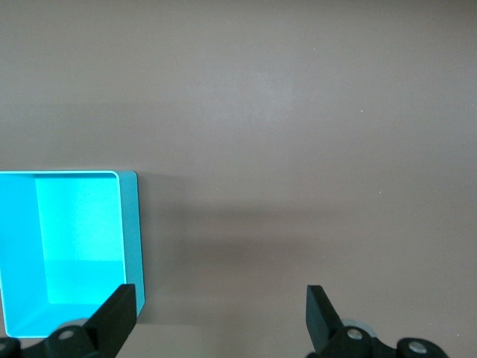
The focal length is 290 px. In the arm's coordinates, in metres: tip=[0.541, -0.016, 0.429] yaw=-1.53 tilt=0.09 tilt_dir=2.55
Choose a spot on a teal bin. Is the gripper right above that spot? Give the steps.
Teal bin: at (130, 239)
Spot straight below the gripper: (247, 179)
Gap right in the picture ≈ -0.226 m
Gap up in the picture ≈ -0.108 m
Picture right, in the arm's axes = (cos(yaw), sin(yaw)) = (cos(-1.53), sin(-1.53)) = (0.041, -0.999)
Picture up, in the arm's axes = (-sin(yaw), cos(yaw)) = (0.999, 0.041)
Move = gap right × picture right + gap up × picture up = -0.226 × (0.041, -0.999) + (-0.108) × (0.999, 0.041) = (-0.117, 0.221) m
Target = tip + move = (0.541, -0.016) + (-0.117, 0.221) = (0.424, 0.205) m
Length of the move = √((-0.117)² + 0.221²) = 0.250 m
Lined up (within 0.02 m)? 0.250 ≥ 0.02, so no
